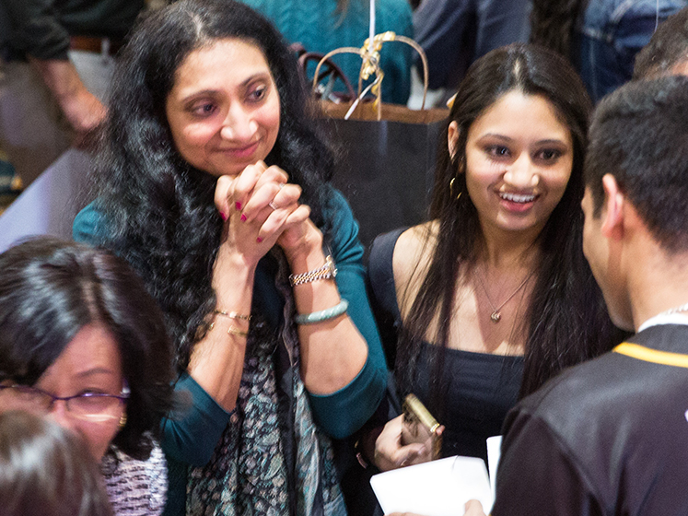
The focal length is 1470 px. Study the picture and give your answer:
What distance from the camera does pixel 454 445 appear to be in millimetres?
2699

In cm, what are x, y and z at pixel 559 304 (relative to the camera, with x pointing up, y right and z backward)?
(-8, 39, -265)

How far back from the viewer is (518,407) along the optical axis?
1917mm

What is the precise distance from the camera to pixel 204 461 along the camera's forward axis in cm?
251

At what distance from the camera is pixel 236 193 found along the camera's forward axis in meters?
2.52

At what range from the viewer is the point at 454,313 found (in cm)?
275

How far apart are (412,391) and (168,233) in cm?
55

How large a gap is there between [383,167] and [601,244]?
4.71 feet

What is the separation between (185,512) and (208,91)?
756 mm

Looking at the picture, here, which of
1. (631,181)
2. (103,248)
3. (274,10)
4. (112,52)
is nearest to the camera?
(631,181)

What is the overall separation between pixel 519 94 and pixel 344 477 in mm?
812

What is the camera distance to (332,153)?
2865mm

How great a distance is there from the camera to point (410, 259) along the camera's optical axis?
289cm

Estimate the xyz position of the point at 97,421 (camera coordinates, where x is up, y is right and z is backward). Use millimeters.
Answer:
(-242, -365, -2166)

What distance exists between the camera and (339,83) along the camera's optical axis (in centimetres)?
402

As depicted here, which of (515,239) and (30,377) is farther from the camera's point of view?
(515,239)

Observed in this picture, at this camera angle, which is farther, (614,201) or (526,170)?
(526,170)

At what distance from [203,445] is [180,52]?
74 centimetres

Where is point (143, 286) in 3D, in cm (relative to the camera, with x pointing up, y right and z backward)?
(-4, -31, -229)

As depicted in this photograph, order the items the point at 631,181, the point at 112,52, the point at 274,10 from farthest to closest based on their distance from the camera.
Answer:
the point at 112,52 > the point at 274,10 > the point at 631,181

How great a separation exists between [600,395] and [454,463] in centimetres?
63

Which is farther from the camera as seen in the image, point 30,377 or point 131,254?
point 131,254

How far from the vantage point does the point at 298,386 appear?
2.62m
